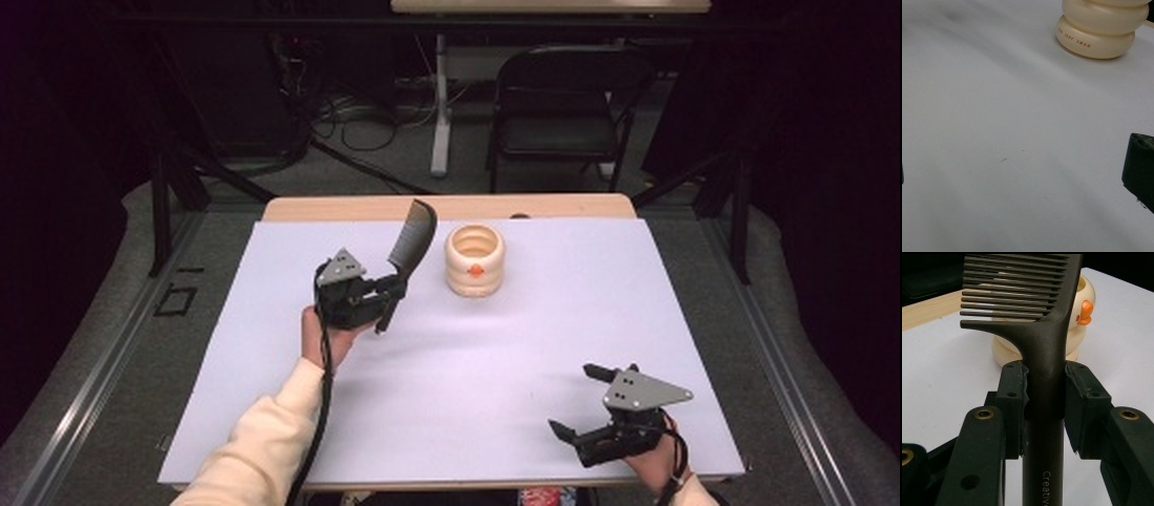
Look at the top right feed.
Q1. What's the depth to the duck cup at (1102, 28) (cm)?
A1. Roughly 27.7 centimeters.

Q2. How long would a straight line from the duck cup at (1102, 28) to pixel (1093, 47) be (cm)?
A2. The distance is about 2.3 centimeters.

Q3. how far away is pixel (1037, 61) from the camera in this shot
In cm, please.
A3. The depth is 28.9 centimeters.

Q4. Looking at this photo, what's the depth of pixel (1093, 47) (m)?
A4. About 0.293 meters.

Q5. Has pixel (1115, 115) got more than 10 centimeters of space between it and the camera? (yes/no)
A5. yes

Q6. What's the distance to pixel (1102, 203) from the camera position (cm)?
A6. About 16.8 centimeters.

